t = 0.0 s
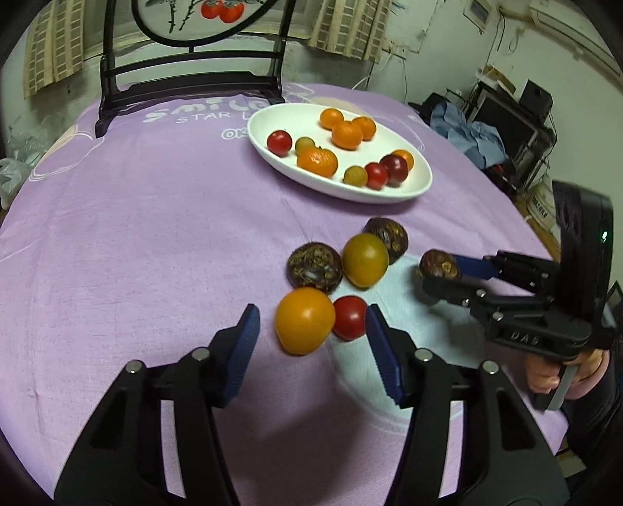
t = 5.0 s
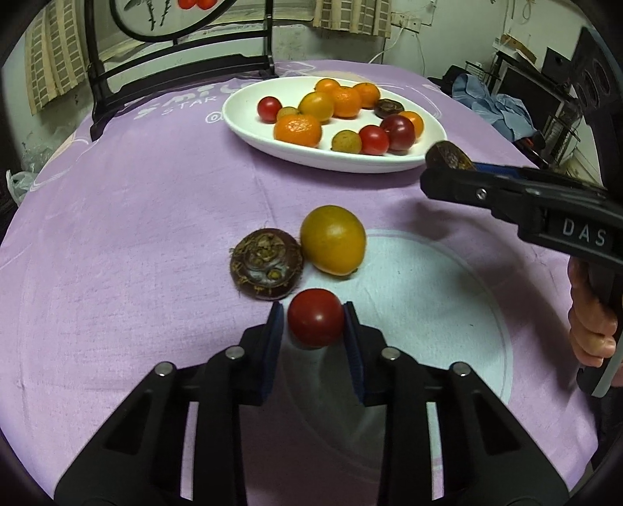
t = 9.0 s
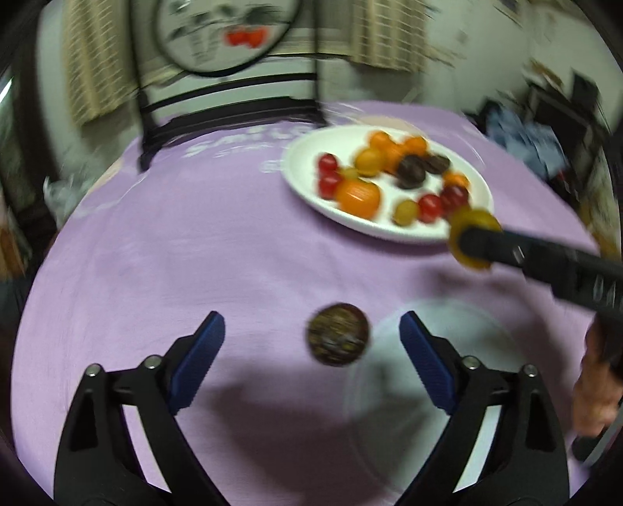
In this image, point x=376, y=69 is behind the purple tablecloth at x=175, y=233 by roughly 60.4 cm.
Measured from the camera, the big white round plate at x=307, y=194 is 20.2 cm away.
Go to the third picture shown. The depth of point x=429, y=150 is 30.8 cm.
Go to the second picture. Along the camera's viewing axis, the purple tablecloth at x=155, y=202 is 16.2 cm out.
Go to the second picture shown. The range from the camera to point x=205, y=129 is 23.4 cm.
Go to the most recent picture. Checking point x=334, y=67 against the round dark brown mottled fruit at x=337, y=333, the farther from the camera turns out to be point x=334, y=67.
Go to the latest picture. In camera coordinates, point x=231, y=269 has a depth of 18.7 cm.
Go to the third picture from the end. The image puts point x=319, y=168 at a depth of 22.5 cm.
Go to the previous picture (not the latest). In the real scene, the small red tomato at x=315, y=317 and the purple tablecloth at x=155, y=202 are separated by 15.7 cm, point to point.
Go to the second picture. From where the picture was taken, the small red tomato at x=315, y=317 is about 10.2 cm away.
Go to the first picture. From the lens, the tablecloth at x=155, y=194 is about 19.1 cm away.
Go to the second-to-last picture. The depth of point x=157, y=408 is 4.6 cm.
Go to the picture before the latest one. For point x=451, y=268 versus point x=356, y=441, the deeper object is point x=451, y=268.
